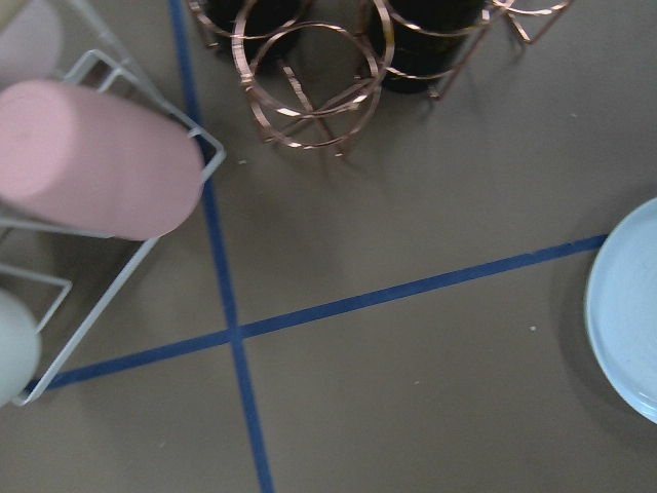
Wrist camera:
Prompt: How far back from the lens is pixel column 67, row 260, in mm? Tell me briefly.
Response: Approximately 366 millimeters.

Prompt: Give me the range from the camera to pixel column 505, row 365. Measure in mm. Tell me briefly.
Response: Depth: 367 millimeters.

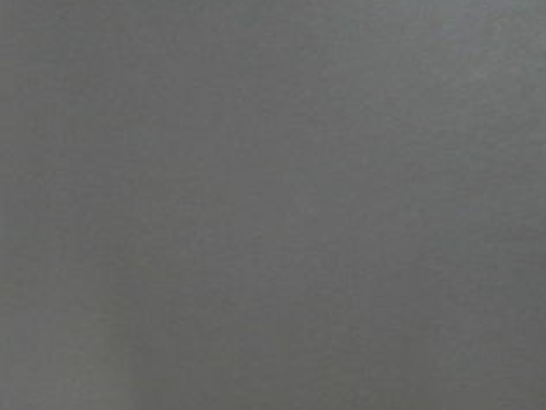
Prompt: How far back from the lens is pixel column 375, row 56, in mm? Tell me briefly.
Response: Approximately 294 millimeters.

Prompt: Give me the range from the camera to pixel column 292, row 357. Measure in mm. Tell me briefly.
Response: Depth: 279 millimeters.

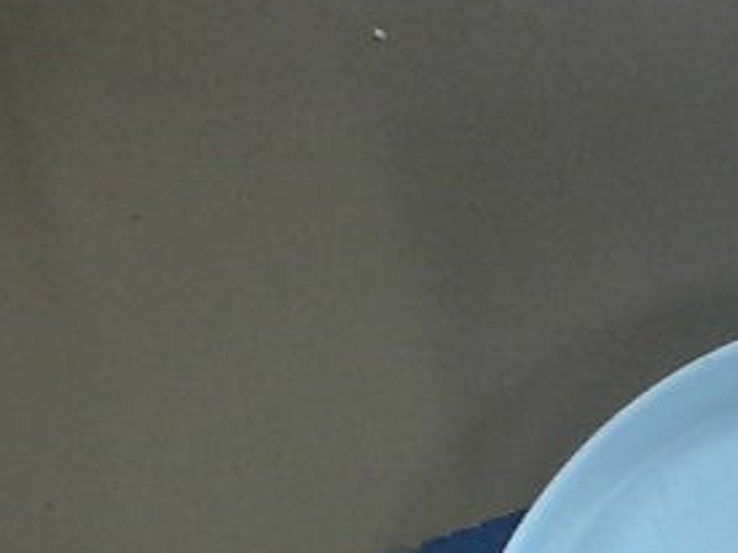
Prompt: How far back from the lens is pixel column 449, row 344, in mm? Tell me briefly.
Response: Approximately 249 millimeters.

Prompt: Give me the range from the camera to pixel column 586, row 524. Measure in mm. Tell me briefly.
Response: Depth: 237 millimeters.

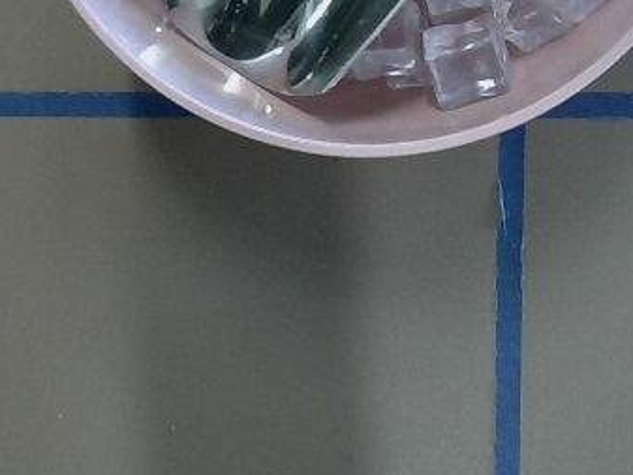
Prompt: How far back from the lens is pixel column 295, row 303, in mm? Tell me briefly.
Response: Approximately 345 millimeters.

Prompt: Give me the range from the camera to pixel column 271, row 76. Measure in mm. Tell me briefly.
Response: Depth: 275 millimeters.

